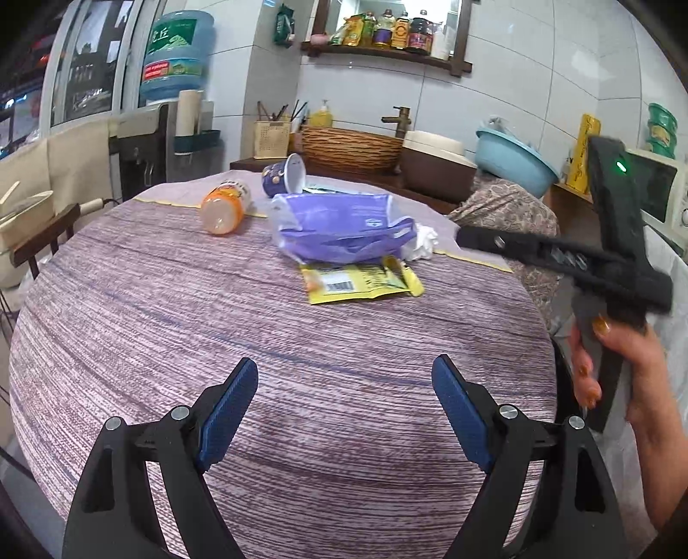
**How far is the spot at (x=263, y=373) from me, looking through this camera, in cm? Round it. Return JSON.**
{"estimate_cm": 18}

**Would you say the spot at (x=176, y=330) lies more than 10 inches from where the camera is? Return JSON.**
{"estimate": false}

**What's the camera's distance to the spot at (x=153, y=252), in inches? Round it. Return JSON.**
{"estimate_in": 11}

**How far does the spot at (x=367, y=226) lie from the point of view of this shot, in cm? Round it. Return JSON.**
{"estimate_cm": 31}

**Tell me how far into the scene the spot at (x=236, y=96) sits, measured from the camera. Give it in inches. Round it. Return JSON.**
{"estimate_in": 29}

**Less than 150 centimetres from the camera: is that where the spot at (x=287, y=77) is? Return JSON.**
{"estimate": true}

